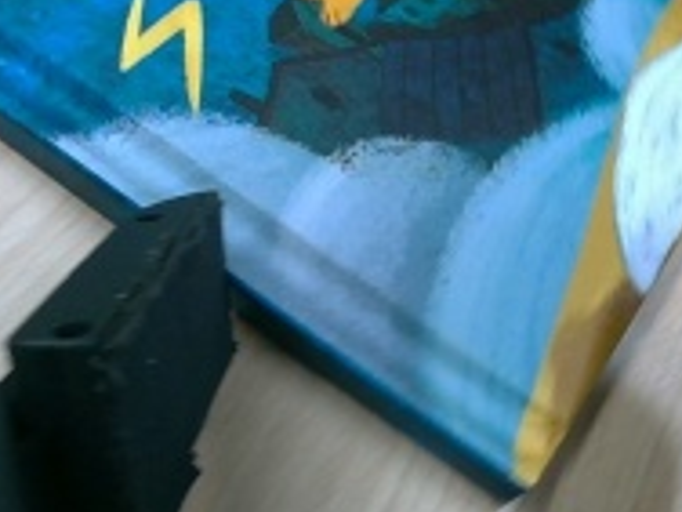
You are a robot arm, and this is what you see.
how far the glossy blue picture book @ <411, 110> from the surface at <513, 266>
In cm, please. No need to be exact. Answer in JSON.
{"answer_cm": 3}
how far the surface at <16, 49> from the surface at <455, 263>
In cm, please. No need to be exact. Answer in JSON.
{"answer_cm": 7}
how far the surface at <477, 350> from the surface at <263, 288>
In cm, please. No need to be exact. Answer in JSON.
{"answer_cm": 3}
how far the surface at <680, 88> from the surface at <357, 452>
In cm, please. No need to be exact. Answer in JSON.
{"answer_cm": 8}
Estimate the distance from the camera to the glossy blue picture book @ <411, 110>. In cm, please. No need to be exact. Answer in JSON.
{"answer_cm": 11}
